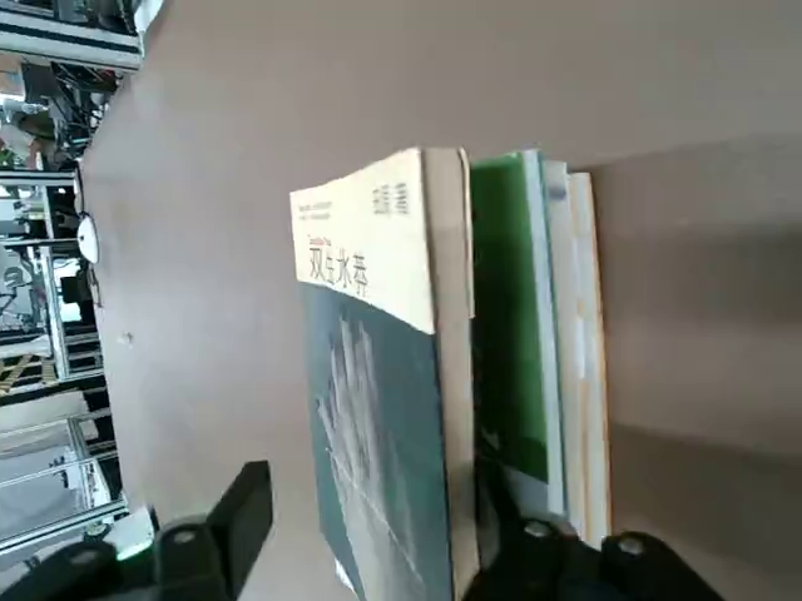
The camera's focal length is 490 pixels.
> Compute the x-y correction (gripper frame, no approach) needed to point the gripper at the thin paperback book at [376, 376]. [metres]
0.002 metres left, then 0.022 metres up.
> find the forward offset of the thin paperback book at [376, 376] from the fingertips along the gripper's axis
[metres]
~0.034 metres.
